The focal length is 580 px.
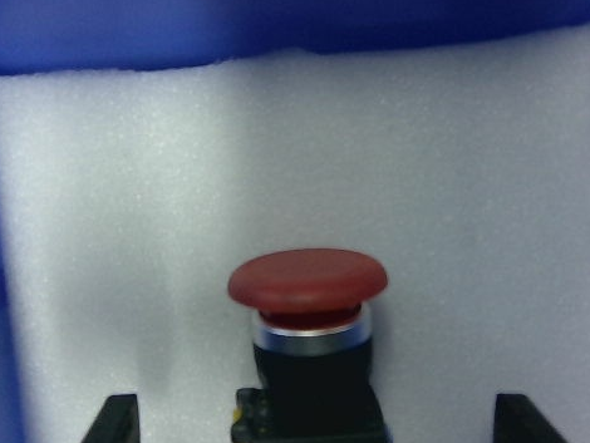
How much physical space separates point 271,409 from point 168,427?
0.040 metres

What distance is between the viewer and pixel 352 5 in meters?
0.143

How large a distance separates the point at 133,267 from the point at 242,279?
3.9 cm

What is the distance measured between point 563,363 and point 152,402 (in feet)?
0.382

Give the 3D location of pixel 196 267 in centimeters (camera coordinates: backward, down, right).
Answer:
(-16.3, 1.3, -2.8)

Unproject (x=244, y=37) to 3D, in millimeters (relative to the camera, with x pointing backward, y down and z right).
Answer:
(-151, -49, -13)

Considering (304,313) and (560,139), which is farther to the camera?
(560,139)

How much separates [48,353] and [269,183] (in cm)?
7.9

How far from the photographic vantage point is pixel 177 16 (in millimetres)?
142

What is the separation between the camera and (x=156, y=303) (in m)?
0.164

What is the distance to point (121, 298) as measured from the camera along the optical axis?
0.535 feet

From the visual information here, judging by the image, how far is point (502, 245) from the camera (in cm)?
16.3

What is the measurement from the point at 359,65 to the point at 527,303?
0.081 meters

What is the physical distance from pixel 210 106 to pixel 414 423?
0.107 m

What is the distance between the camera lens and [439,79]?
0.158m

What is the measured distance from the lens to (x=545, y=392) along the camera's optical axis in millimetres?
168

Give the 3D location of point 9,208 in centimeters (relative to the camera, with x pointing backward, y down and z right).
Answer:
(-15.8, -0.3, -7.9)

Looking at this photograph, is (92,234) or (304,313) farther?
(92,234)

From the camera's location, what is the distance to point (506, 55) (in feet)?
0.515

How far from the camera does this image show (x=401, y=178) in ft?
0.527
